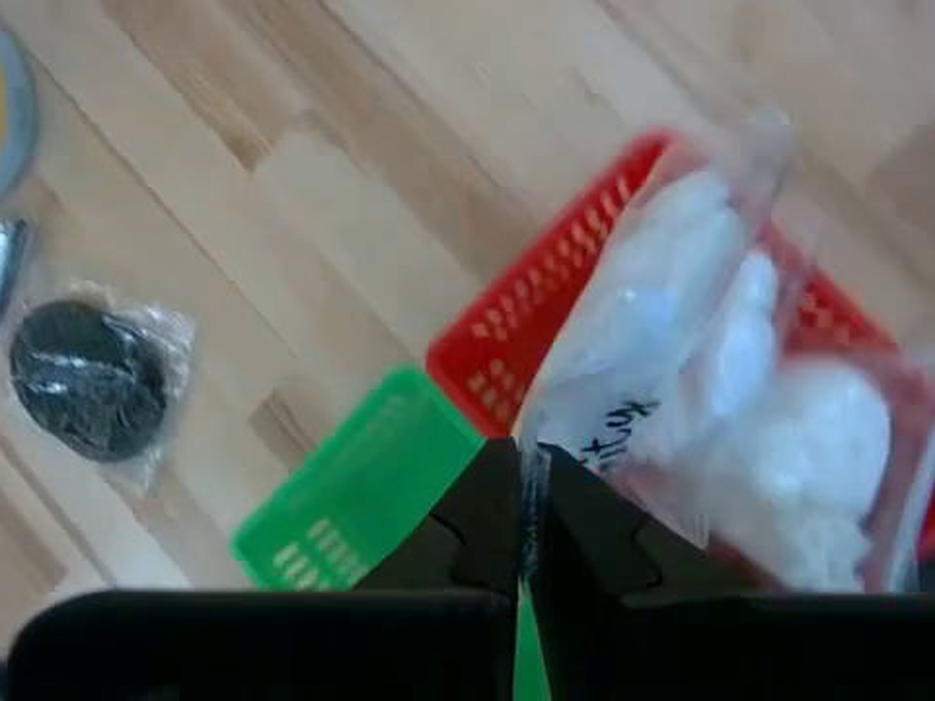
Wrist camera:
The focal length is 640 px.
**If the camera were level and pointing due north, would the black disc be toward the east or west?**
West

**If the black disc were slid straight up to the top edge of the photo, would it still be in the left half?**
Yes

